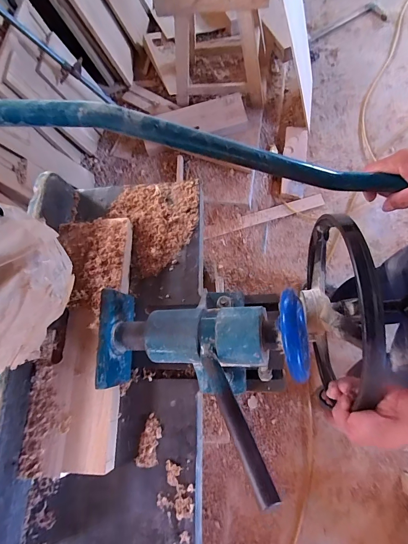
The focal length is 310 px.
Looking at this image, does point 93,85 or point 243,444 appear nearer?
point 243,444

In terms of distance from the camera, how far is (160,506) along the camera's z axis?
1.236ft

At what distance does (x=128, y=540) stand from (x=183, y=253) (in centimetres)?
37.7

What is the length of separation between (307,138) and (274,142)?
170mm

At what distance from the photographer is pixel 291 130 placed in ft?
5.175

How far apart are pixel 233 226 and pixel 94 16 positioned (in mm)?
1234

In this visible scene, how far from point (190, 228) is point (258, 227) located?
1029 mm

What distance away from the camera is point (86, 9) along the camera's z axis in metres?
1.454

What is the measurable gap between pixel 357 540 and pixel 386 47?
2314 millimetres

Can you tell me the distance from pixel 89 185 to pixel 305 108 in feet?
3.847

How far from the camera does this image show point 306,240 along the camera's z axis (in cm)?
138.7

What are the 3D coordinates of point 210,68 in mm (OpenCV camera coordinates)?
(36, -1118, 1686)

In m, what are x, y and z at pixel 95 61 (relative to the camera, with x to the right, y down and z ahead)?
(-0.556, -1.083, 1.578)

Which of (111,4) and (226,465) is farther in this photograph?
(111,4)

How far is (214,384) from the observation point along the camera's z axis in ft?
0.976

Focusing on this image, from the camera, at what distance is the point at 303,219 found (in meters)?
1.436

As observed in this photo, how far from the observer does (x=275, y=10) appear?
146.5 centimetres

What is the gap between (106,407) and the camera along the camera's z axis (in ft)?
1.293

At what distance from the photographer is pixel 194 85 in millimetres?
1537

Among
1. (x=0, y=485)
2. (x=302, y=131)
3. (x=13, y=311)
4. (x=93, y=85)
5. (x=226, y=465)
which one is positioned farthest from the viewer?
(x=302, y=131)

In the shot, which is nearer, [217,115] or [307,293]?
[307,293]

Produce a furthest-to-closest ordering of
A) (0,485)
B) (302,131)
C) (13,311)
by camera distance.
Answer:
(302,131), (0,485), (13,311)

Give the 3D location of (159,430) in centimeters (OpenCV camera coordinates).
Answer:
(-5.8, 20.7, 40.1)
